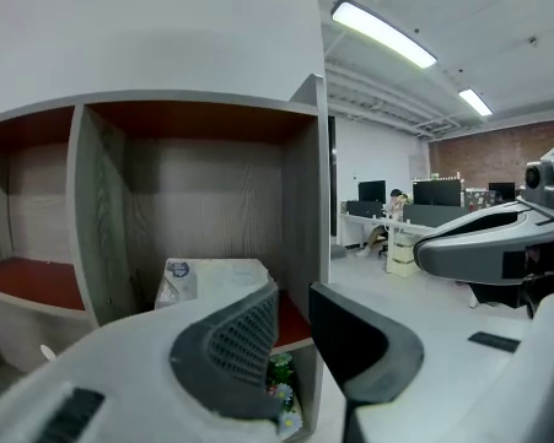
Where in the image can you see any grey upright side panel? x=310, y=189
